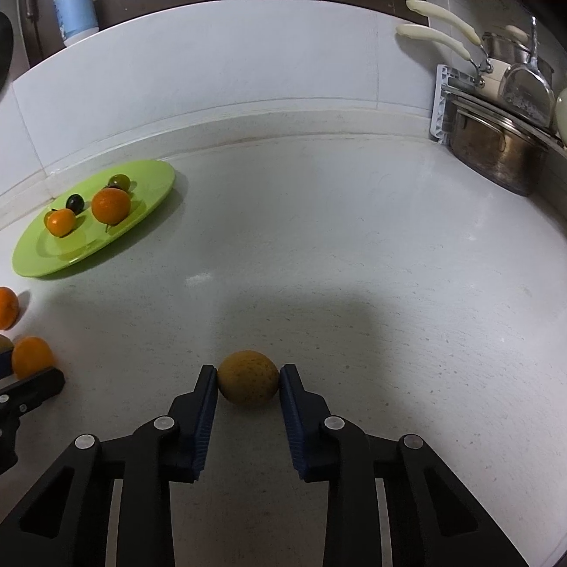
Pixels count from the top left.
Hey, how would you shift the speckled tan fruit at (247, 377) so it ends up where the lime-green plate at (42, 253) is? Use the camera's left/right, up/down and forward/back. Give it in inches. Positive means left and up and forward.
[+8.9, +3.2, +4.8]

Does the speckled tan fruit at (247, 377) measure narrower than 0.5in? True or false?
False

